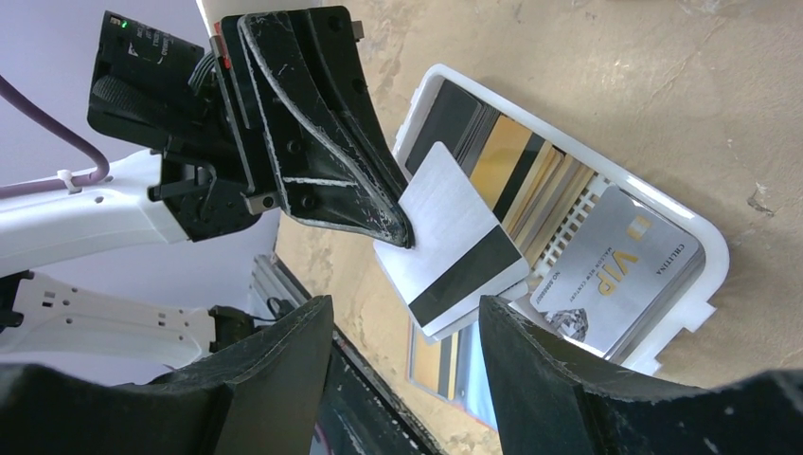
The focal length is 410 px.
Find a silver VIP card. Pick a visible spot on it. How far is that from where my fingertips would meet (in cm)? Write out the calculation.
Where the fingertips would meet: at (403, 306), depth ≈ 14.8 cm
Silver VIP card: at (626, 258), depth ≈ 21.0 cm
Ahead = object depth − fingertip depth = 21.0 − 14.8 = 6.2 cm
Right of the fingertips ≈ 11.3 cm
Down from the fingertips ≈ -1.3 cm
Total distance = √(ahead² + right² + down²) = √(6.2² + 11.3² + (-1.3)²) = 13.0 cm
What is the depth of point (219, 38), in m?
0.186
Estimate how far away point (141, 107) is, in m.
0.232
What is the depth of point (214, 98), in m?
0.253
